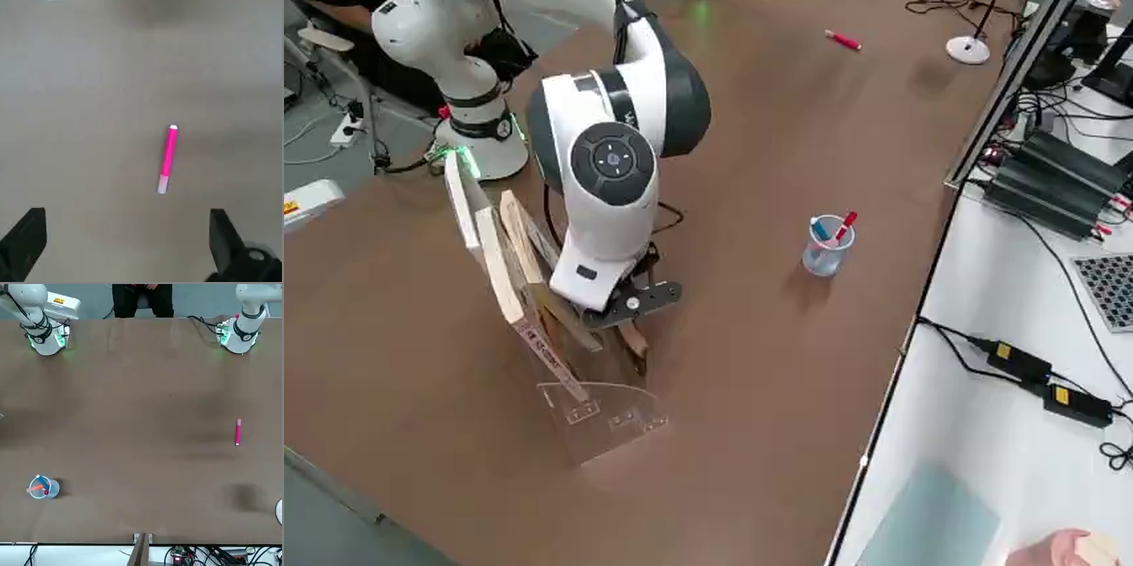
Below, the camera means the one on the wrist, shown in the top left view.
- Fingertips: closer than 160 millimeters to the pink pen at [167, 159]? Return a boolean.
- False
